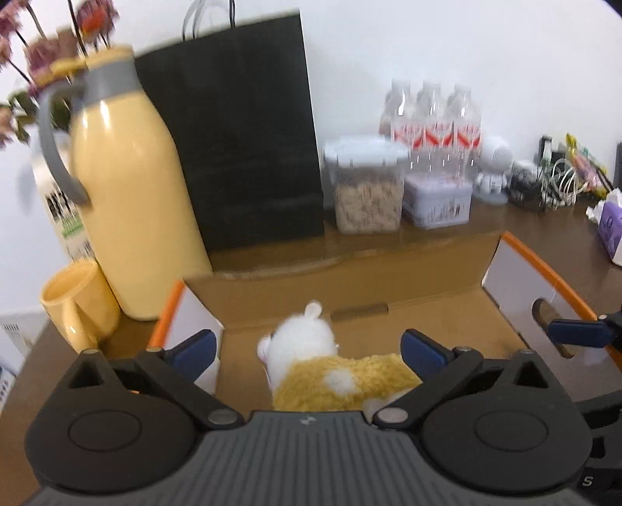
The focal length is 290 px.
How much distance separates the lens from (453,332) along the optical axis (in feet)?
0.81

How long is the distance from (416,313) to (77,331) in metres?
0.35

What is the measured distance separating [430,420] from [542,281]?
233 mm

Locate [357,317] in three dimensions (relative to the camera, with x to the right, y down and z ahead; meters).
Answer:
(0.048, 0.056, 0.281)

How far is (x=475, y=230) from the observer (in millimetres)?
408

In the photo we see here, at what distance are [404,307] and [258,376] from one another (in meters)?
0.16

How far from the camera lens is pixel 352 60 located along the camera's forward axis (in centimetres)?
40.4

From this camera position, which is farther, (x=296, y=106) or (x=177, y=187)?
(x=296, y=106)

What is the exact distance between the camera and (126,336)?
287mm

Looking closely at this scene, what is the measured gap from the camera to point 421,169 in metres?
0.46

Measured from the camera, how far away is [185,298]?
23.8 centimetres

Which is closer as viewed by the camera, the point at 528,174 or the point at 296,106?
the point at 296,106

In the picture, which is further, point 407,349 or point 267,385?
point 267,385

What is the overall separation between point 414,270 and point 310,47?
0.39m

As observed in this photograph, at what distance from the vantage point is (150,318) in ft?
1.00

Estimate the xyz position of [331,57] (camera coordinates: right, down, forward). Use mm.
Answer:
(37, -339, 399)

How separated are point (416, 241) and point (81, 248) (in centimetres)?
50.2

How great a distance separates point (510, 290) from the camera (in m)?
0.24

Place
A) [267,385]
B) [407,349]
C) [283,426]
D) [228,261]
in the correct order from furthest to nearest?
[228,261], [267,385], [407,349], [283,426]

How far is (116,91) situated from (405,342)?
0.33m

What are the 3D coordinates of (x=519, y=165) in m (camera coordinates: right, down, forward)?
(0.447, -0.201, 0.476)

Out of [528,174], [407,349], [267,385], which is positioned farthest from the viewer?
[528,174]

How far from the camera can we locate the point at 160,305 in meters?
0.30
